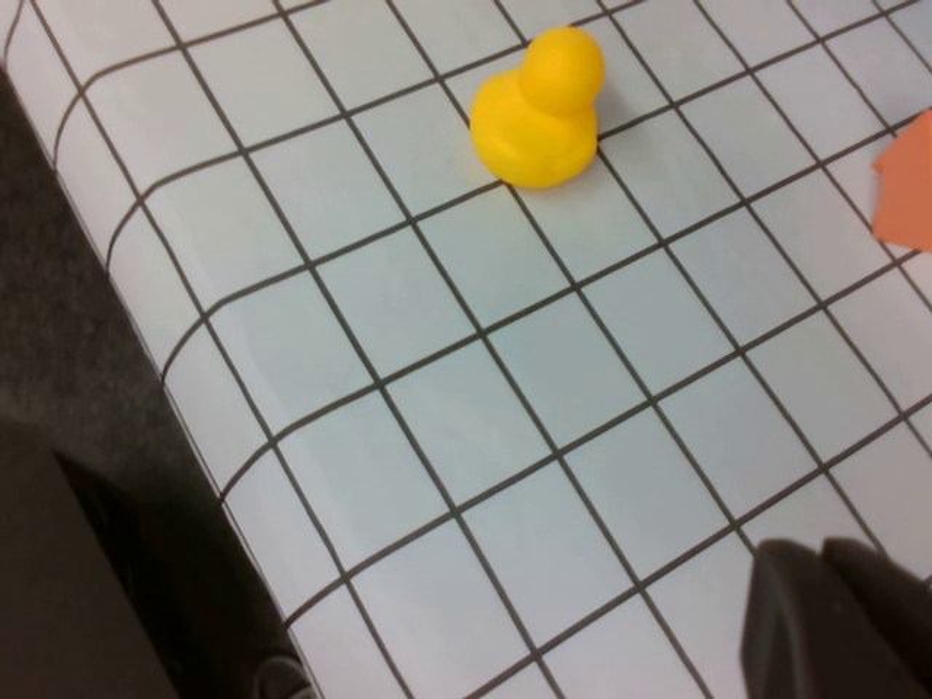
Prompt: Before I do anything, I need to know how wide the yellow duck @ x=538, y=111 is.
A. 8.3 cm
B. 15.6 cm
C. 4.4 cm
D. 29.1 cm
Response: C. 4.4 cm

